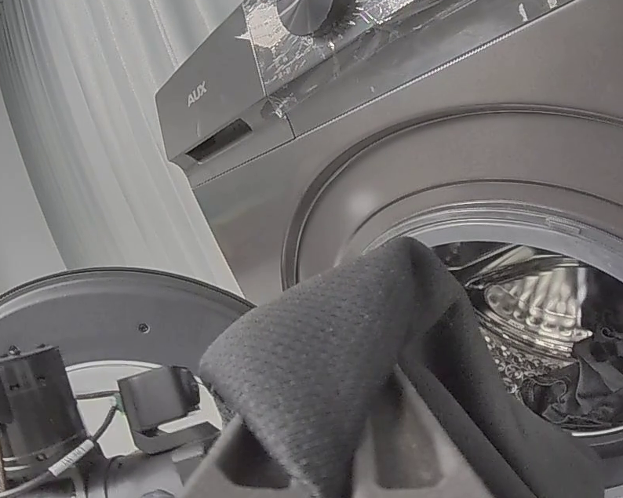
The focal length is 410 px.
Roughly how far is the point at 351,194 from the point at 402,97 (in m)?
0.103

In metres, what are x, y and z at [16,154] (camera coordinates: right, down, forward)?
(-2.773, -0.708, 3.290)

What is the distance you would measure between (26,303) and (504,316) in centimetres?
65.4

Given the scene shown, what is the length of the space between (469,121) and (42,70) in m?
2.918

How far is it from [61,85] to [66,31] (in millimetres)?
395

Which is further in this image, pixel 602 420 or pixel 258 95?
pixel 602 420

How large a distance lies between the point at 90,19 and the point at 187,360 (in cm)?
177.9

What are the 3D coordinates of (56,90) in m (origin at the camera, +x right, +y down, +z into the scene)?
(-1.583, -0.869, 2.130)

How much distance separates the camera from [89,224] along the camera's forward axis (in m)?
2.565

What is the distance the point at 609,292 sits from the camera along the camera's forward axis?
559 millimetres

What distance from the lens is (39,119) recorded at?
262.0 centimetres

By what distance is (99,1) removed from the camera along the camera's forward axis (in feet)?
4.497

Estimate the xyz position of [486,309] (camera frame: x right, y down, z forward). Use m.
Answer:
(0.287, 0.112, 0.670)

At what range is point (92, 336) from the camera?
1.194ft

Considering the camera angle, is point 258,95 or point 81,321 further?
point 81,321

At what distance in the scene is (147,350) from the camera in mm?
379

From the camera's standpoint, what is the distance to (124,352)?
14.72 inches

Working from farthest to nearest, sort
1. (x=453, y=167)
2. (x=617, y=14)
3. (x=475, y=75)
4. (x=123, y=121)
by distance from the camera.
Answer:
1. (x=123, y=121)
2. (x=453, y=167)
3. (x=475, y=75)
4. (x=617, y=14)

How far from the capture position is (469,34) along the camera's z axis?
18.3cm

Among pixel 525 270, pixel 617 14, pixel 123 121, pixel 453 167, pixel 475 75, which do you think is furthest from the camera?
pixel 123 121

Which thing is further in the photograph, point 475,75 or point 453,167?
point 453,167

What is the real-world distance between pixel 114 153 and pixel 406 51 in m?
1.948

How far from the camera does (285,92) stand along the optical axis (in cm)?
28.5
